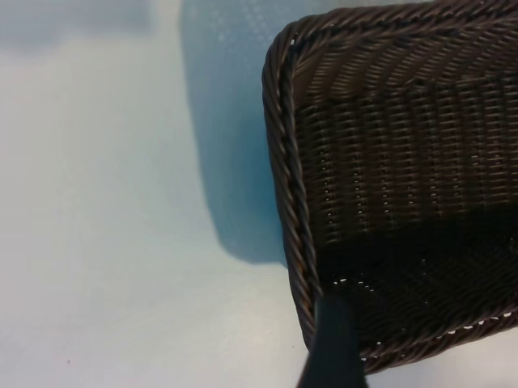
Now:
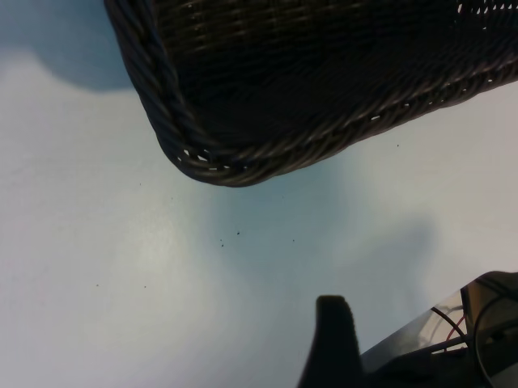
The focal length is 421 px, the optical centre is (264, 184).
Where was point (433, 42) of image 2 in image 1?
out of view
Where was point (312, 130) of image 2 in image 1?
[416, 336]
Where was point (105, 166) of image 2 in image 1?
[252, 316]
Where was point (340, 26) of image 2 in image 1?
[445, 224]
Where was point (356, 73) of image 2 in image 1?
[455, 273]
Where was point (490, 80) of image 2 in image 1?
out of view
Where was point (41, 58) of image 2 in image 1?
[225, 240]
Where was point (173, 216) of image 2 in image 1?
[293, 359]
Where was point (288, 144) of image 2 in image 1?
[397, 346]
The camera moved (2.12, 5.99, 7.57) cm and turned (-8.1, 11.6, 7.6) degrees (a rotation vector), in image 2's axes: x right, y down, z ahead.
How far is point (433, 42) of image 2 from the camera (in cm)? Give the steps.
In image 1: out of view, so can't triangulate
Depth ≈ 23.8 cm
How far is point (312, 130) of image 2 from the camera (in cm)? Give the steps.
In image 1: (416, 336)
Lens distortion: small
Corrected for the turn = (416, 336) rotated by (8.1, -11.6, -7.6) degrees = (335, 252)
Shift in y = 252 - 130 = 122 px
Pixels from centre = 252 - 184 = 68 px
Depth = (focal length · move down - pixels from centre · move ahead) / shift = (421 · 5.99 - 68 · 7.57) / 122 = (2521.79 - 514.76) / 122 = 2007.03 / 122 = 16.5 cm
